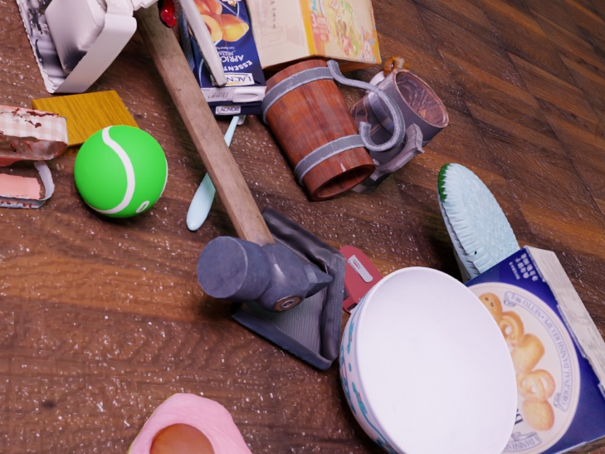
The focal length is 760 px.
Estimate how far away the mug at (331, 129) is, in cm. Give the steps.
Opposite edges: (301, 61), (366, 177)
Physical size ≈ 12.4 cm
Apparent size = √((366 − 301)² + (177 − 61)²) = 133 px
Distance = focal length × physical size / apparent size = 760 × 12.4 / 133 = 70.9 cm
